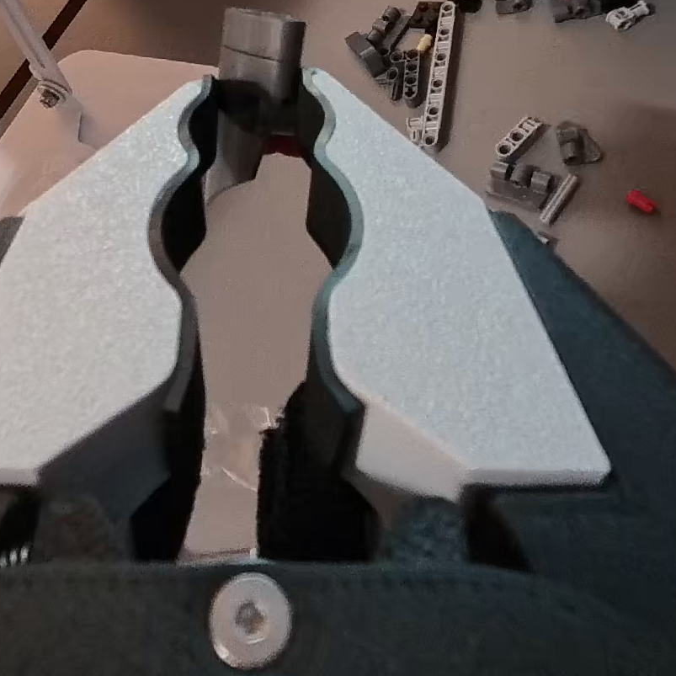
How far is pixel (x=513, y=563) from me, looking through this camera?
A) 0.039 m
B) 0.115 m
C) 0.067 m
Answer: C
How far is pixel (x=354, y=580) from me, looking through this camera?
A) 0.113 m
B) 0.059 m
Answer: B
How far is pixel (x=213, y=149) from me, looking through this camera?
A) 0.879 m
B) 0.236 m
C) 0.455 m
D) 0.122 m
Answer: D
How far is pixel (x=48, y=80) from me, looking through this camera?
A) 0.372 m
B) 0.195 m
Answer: A
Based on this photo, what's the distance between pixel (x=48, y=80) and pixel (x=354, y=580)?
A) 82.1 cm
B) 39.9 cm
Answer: B
